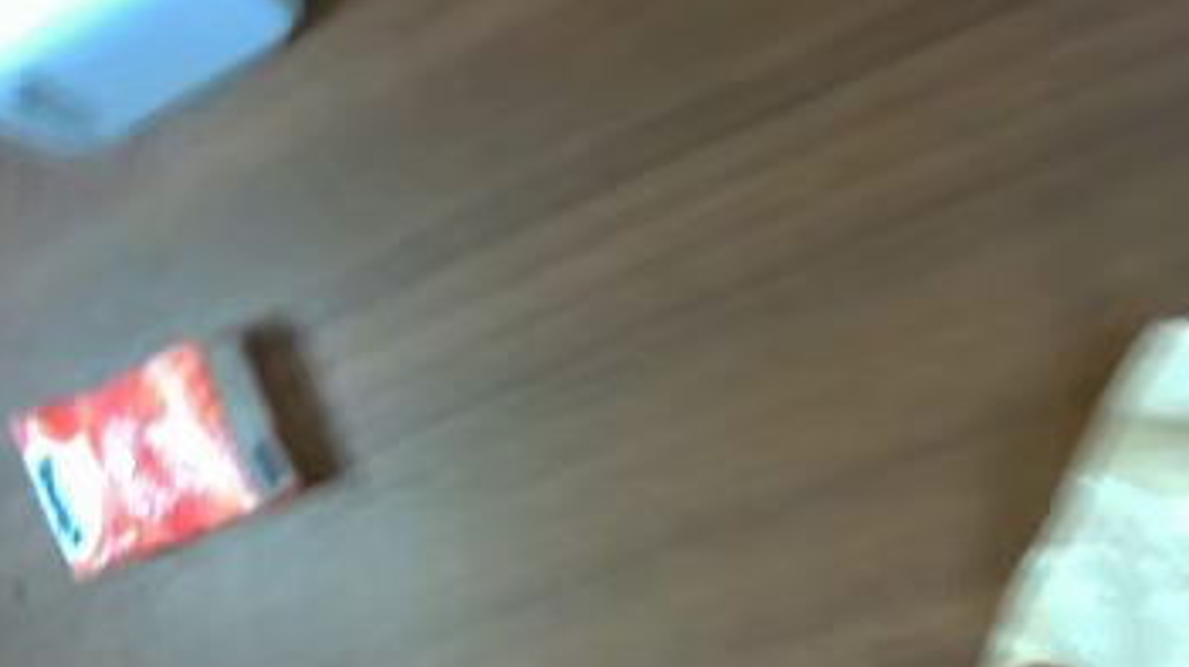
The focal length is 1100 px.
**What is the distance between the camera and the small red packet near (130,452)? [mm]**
The depth is 315 mm.

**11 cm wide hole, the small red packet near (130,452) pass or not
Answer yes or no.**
Yes.

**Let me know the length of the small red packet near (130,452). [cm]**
It's about 7.4 cm long.

